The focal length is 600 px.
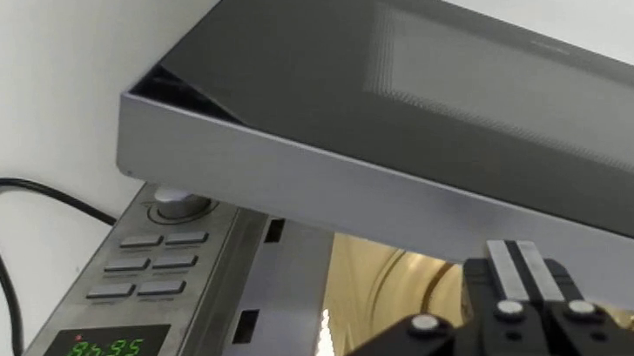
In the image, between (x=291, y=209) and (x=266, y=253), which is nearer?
(x=291, y=209)

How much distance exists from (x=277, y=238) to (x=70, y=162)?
201 mm

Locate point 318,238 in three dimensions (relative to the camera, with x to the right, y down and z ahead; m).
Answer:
(0.002, 0.040, 0.388)

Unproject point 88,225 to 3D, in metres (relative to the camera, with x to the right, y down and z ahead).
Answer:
(-0.188, 0.041, 0.525)

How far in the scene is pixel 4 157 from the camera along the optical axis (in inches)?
19.68

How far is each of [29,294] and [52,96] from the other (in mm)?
209

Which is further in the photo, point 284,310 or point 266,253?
point 266,253

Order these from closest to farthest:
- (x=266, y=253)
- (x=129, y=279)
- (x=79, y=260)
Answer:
(x=129, y=279)
(x=266, y=253)
(x=79, y=260)

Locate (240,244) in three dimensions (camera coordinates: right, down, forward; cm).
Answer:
(-4.5, 4.0, 36.6)

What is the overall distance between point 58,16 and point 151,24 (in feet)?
0.20

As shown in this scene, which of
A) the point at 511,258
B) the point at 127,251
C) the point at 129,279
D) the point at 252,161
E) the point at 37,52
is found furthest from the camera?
the point at 37,52

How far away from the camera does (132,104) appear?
0.18 meters

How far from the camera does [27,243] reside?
1.782ft

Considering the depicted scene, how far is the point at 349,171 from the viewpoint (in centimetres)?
18.4

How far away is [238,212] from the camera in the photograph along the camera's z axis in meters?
0.38

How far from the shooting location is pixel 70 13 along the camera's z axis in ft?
1.43

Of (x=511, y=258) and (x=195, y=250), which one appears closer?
(x=511, y=258)

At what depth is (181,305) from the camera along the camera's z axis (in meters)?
0.30

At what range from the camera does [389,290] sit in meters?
0.46

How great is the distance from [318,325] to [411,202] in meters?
0.15

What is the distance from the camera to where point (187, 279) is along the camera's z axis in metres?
0.32

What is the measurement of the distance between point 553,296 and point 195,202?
28.2 centimetres
